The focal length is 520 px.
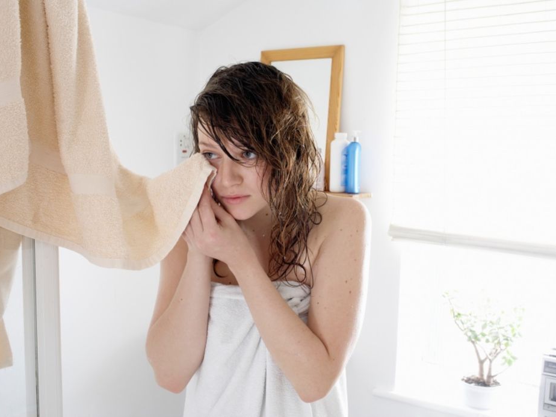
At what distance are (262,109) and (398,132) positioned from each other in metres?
1.21

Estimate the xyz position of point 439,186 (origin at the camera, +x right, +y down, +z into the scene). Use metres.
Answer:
(0.63, -0.08, 2.03)

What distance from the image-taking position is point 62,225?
2.37 feet

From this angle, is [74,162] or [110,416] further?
[110,416]

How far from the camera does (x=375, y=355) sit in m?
2.22

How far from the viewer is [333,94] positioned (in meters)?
2.20

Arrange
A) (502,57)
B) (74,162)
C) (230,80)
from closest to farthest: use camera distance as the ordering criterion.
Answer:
(74,162) → (230,80) → (502,57)

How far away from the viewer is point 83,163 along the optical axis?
27.0 inches

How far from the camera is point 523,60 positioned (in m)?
1.85

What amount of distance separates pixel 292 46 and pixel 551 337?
5.26ft

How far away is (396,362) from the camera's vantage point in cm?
218

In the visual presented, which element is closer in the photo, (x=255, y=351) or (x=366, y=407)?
(x=255, y=351)

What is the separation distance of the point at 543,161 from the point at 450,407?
998mm

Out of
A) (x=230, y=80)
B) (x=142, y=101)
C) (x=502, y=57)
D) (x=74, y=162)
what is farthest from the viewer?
(x=142, y=101)

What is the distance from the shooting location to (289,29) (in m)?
2.31

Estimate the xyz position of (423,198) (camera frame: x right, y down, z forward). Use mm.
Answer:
(577, -38, 2066)

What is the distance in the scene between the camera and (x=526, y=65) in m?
1.85

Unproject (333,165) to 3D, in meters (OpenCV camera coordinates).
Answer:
(0.22, -0.18, 2.14)

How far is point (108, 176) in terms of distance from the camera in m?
0.71

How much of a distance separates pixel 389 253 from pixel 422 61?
77 centimetres

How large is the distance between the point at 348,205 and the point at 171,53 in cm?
154

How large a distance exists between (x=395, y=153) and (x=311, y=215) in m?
1.03
